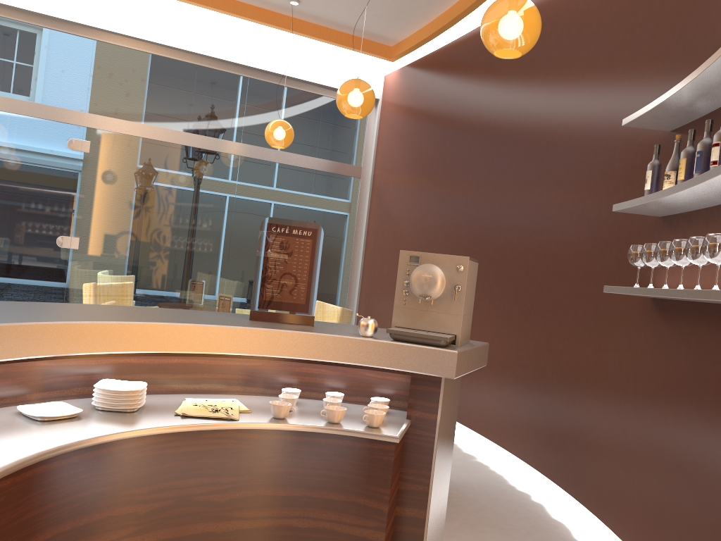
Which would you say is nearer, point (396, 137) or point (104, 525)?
point (104, 525)

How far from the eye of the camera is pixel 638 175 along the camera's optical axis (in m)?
3.53

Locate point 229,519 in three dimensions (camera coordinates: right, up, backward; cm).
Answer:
(-42, -79, -199)

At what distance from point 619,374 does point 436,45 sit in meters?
4.52

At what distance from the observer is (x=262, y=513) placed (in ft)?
6.66

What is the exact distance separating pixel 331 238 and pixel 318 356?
5.46 metres

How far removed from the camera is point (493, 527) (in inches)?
138

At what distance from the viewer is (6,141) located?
241 inches

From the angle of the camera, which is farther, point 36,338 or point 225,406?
point 225,406

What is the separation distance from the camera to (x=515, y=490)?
4.18m

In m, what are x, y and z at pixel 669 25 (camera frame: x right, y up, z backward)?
(1.67, 1.32, -3.36)

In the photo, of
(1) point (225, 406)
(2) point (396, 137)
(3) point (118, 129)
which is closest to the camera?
(1) point (225, 406)

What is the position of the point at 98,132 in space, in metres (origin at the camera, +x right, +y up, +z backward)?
(-2.71, 1.43, -6.48)

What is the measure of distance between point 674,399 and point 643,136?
1.50m

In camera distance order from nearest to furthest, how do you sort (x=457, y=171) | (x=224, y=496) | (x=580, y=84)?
(x=224, y=496) → (x=580, y=84) → (x=457, y=171)

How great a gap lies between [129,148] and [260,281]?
4808 millimetres

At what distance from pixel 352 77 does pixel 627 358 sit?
5286 mm

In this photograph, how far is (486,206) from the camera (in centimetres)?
552

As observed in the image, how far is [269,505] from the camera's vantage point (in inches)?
80.1

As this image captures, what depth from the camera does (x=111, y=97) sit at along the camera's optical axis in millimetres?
6512

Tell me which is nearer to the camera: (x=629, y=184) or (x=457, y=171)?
(x=629, y=184)

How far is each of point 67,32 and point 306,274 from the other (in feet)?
17.2

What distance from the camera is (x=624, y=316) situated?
3.50m
